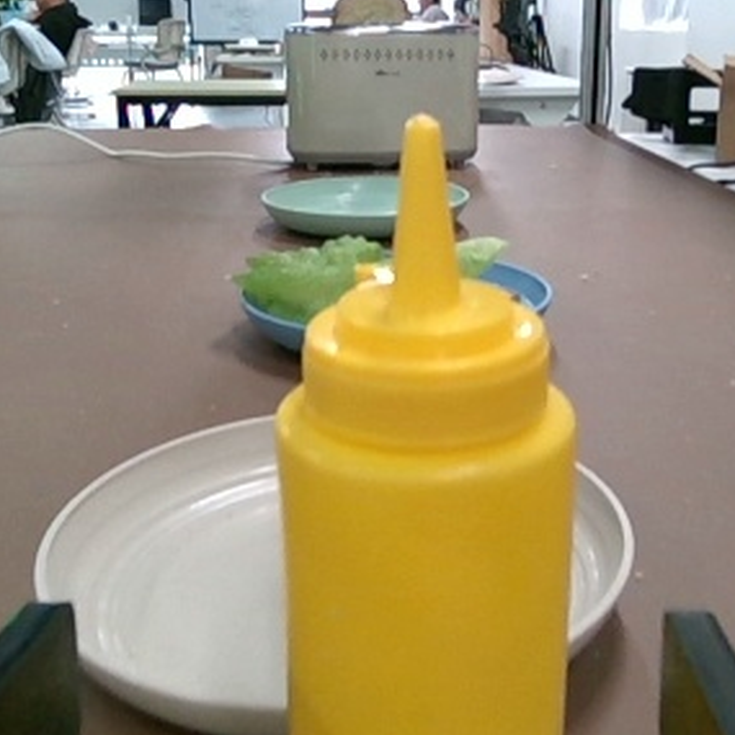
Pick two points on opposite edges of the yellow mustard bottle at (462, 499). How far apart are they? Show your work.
Actual size ≈ 4.4 cm
Opposite edges: (282, 499), (571, 499)
Size in pixels = 571 - 282 = 289 px
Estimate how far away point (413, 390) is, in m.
0.138
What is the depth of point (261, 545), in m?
0.367
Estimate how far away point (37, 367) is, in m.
0.563
